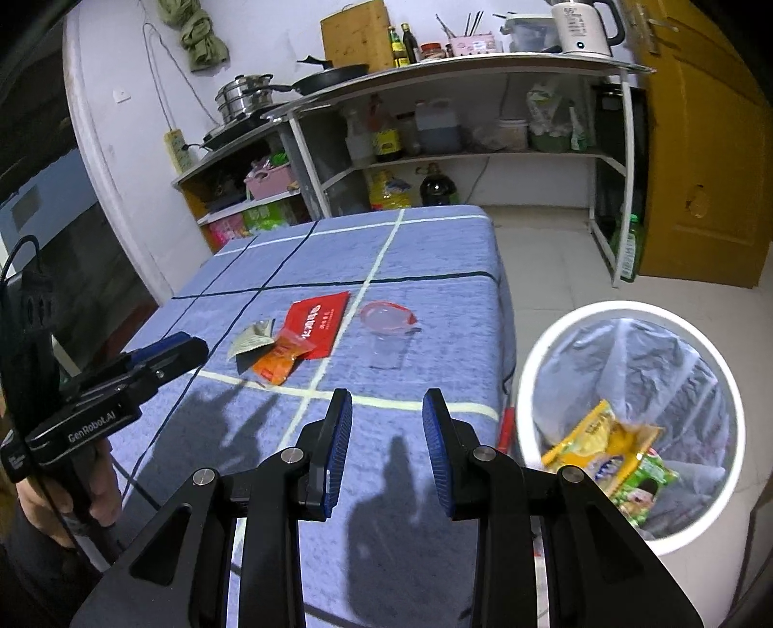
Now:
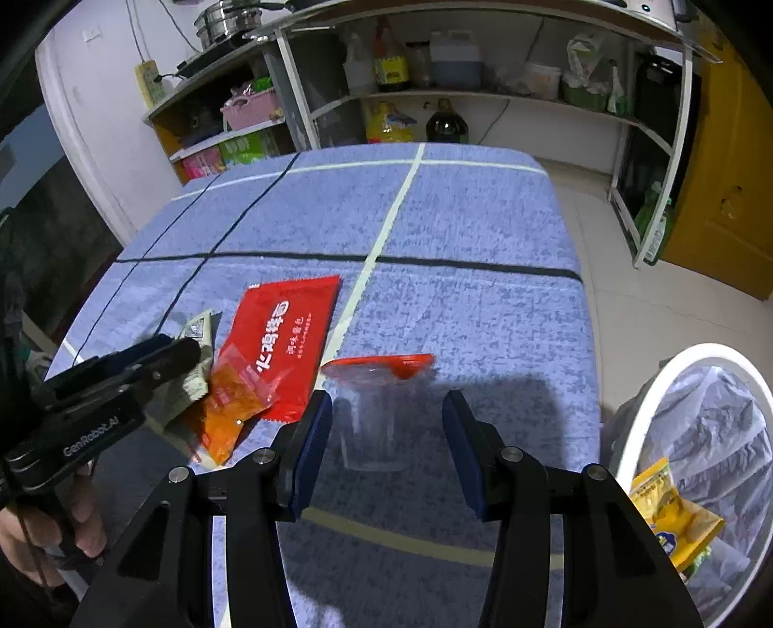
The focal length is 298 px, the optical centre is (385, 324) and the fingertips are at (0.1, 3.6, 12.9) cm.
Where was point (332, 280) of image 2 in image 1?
[345, 293]
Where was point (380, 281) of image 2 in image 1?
[371, 292]
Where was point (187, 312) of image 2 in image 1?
[249, 320]
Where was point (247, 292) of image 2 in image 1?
[292, 305]
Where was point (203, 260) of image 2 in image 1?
[256, 291]
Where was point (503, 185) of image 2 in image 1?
[451, 230]
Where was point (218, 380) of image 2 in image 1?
[280, 343]
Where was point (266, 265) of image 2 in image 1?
[303, 290]
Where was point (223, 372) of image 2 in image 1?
[280, 340]
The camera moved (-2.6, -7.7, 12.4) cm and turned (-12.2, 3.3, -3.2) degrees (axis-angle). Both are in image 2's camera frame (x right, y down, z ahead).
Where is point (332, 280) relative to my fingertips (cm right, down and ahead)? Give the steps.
In image 1: (345, 293)
Lens distortion: small
Corrected for the turn = (345, 293) rotated by (12.2, -3.3, 3.2) degrees = (329, 223)
Shift in y = 223 - 280 = -57 px
Pixels from centre = 223 - 324 = -101 px
Depth = (focal length · move down - pixels from centre · move ahead) / shift = (298 · (-7.7) - (-101) · 12.4) / (-57) = (-2294.6 - (-1252.4)) / (-57) = -1042.2 / (-57) = 18.3 cm
Right of the camera = (x - centre x) · depth / focal length = (332 - 385) · 18.3 / 298 = -3.3 cm
Down from the camera = (y - centre y) · depth / focal length = (280 - 324) · 18.3 / 298 = -2.7 cm
Offset = (right, down, depth) - fingertips = (-3.3, -2.7, 18.3) - (0.1, 3.6, 12.9) = (-3.4, -6.3, 5.4) cm
Is that point where the fingertips would close? no
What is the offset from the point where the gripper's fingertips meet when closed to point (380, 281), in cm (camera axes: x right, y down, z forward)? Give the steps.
In image 1: (371, 292)
Lens distortion: small
Corrected for the turn = (371, 292) rotated by (12.2, -3.3, 3.2) degrees = (356, 224)
Shift in y = 224 - 281 = -57 px
Pixels from centre = 224 - 324 = -100 px
Depth = (focal length · move down - pixels from centre · move ahead) / shift = (298 · (-7.7) - (-100) · 12.4) / (-57) = (-2294.6 - (-1240)) / (-57) = -1054.6 / (-57) = 18.5 cm
Right of the camera = (x - centre x) · depth / focal length = (380 - 385) · 18.5 / 298 = -0.3 cm
Down from the camera = (y - centre y) · depth / focal length = (281 - 324) · 18.5 / 298 = -2.7 cm
Offset = (right, down, depth) - fingertips = (-0.3, -2.7, 18.5) - (0.1, 3.6, 12.9) = (-0.4, -6.3, 5.6) cm
Is that point where the fingertips would close? no
